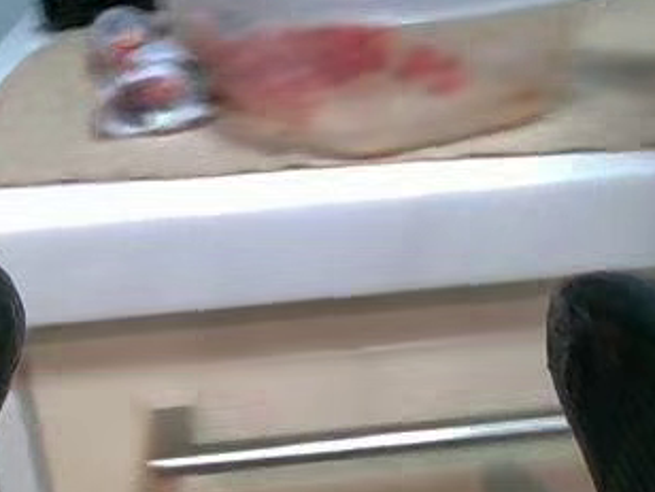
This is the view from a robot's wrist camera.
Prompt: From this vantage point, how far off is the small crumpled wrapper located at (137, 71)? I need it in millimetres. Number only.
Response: 322

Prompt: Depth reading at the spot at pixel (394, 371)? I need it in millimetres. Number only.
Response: 314

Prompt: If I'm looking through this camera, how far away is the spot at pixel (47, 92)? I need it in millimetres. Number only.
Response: 370

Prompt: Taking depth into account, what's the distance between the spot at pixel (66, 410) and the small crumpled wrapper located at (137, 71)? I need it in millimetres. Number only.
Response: 129

